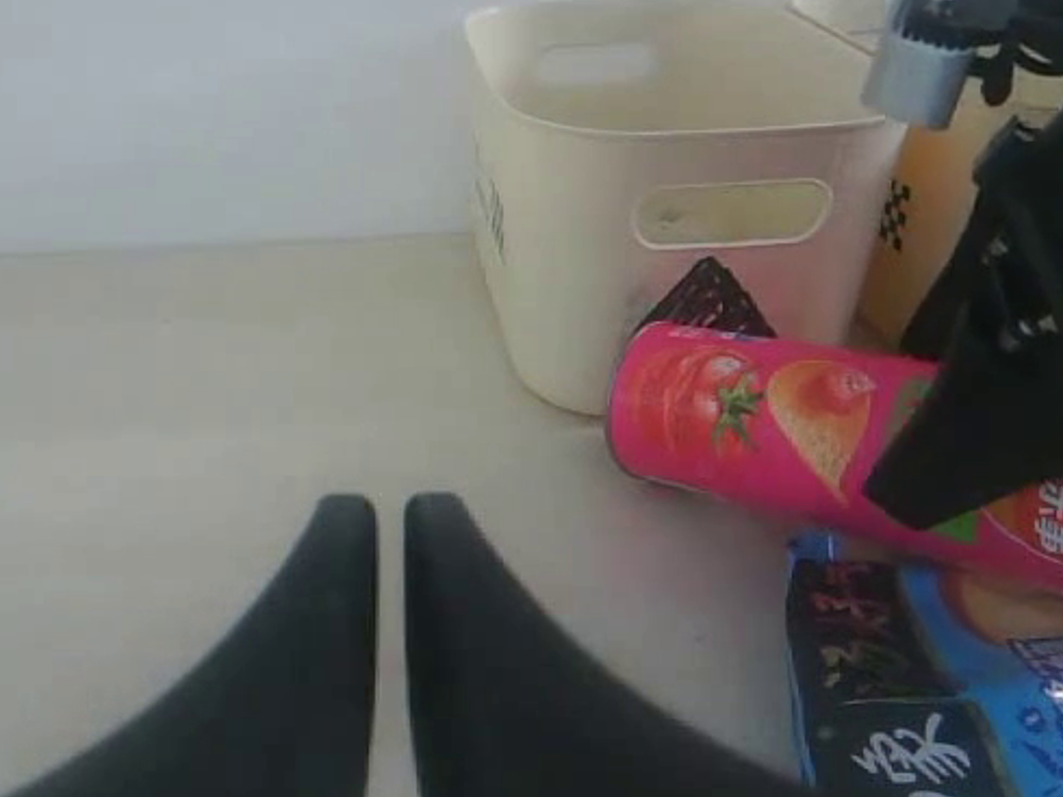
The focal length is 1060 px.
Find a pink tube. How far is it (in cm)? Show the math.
Position in the image: (762, 424)
Endpoints: (841, 529), (889, 357)
Size in pixels = √((889 - 841)² + (529 - 357)²) = 179 px
True size ≈ 5.5 cm
Depth = focal length × true size / size in pixels = 1060 × 5.5 / 179 = 32.6 cm
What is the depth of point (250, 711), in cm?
7.2
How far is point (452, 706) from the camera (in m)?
0.07
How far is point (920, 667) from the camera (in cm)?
30.3
